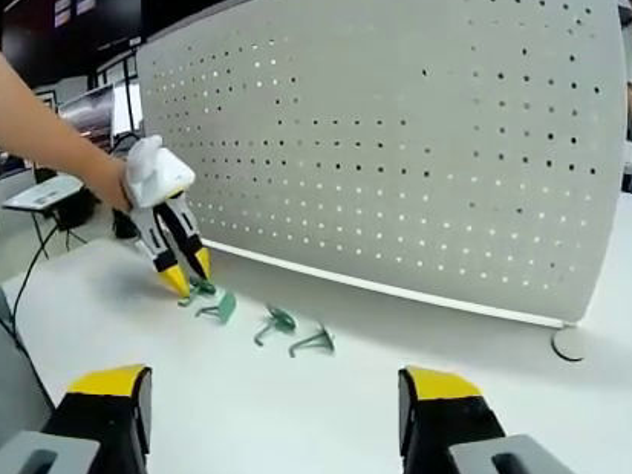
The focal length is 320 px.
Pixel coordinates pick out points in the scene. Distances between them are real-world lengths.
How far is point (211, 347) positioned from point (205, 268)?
142mm

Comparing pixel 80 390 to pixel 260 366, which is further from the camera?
pixel 260 366

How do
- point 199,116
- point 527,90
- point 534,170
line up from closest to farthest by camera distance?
point 527,90
point 534,170
point 199,116

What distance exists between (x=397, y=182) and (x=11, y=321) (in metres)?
0.575

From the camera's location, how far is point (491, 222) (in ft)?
0.986

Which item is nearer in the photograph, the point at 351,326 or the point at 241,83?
the point at 351,326

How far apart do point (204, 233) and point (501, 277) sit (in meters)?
0.463

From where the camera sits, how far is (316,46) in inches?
12.48

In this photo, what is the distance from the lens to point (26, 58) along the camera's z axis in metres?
0.539

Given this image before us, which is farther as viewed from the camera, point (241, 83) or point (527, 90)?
point (241, 83)

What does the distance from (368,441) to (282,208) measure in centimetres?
30.7

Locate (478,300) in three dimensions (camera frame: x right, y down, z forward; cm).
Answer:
(19.0, 7.4, 33.8)

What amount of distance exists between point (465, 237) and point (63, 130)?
0.477m

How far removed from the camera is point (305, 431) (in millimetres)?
221

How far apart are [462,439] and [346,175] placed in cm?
32.2

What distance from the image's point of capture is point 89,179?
1.112 feet

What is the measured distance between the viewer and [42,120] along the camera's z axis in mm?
248

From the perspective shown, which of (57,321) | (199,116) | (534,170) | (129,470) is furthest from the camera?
(199,116)

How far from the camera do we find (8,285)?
393mm

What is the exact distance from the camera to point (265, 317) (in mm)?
363

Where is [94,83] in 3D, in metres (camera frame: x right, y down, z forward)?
(-0.644, -0.457, 0.712)

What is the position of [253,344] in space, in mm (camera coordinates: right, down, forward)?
(-62, 112, 318)

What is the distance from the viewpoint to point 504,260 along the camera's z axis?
1.007ft
